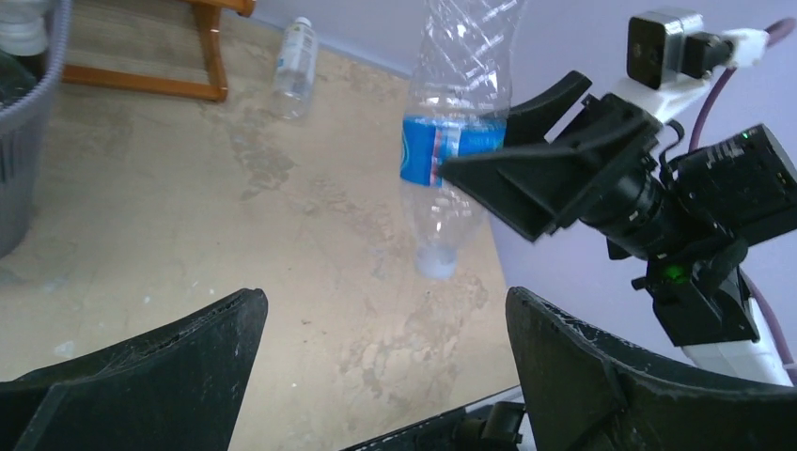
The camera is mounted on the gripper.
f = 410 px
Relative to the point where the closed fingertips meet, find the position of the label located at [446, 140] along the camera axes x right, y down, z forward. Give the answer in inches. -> (1.3, -3.1, 3.8)
